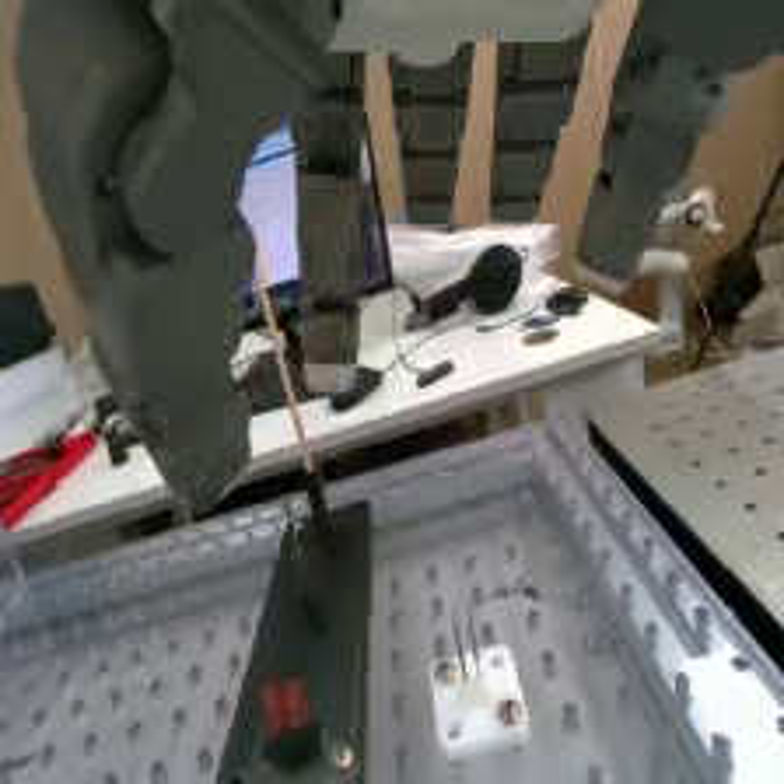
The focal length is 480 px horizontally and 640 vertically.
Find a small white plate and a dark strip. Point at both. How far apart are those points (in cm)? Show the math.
Small white plate: pixel (481, 705), depth ≈ 21.4 cm
Dark strip: pixel (316, 614), depth ≈ 28.7 cm
Offset in the image plane ≈ 8.6 cm
Depth offset = 28.7 - 21.4 = 7.3 cm
Distance = √(offset in the image plane² + depth offset²) = √(8.6² + 7.3²) = 11.3 cm
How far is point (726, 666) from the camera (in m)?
0.21
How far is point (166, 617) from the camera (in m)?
0.34
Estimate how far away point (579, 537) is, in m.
0.30
